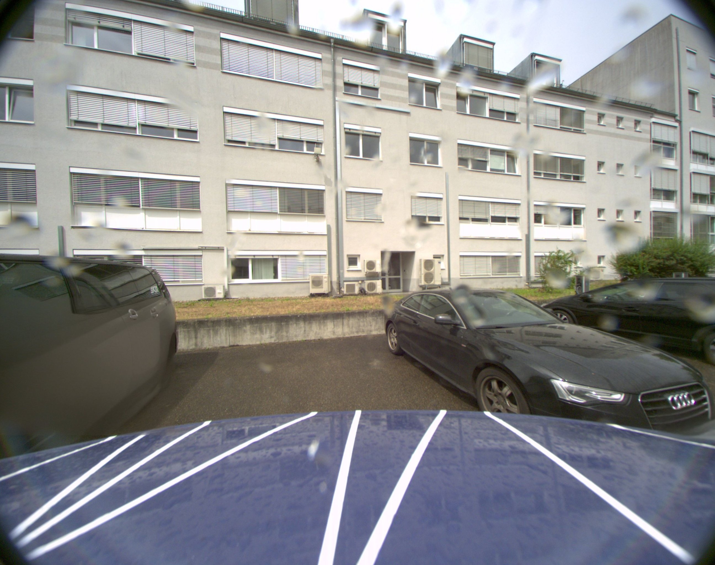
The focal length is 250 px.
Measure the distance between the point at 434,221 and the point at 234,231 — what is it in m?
10.9

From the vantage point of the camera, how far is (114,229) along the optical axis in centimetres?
985

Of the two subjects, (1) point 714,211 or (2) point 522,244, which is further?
(1) point 714,211

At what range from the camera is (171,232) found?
405 inches

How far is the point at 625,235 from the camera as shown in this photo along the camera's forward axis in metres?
16.9

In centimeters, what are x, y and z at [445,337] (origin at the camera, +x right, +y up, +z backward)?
(112, -68, -327)

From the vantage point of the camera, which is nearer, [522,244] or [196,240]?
[196,240]

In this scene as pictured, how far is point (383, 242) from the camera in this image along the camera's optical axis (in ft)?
40.9

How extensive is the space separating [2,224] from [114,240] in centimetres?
342

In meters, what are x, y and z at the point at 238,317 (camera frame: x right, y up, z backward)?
(-3.27, -0.86, -6.82)

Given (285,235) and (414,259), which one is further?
(414,259)

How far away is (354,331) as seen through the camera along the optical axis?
6552 mm

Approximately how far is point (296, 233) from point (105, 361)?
9270 millimetres

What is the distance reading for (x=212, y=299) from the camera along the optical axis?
10.3 meters

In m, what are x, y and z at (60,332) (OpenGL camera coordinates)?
(-2.84, -0.45, -2.39)

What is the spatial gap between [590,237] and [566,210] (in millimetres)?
2792

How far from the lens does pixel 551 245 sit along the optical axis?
1528cm

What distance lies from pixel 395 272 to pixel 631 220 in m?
16.6

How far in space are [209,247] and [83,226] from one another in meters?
4.41

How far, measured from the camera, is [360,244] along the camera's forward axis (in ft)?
40.1

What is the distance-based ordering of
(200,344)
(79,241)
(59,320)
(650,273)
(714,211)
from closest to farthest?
(59,320) < (200,344) < (79,241) < (650,273) < (714,211)

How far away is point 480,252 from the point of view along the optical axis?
14.0m

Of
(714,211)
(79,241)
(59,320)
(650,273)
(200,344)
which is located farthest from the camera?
(714,211)
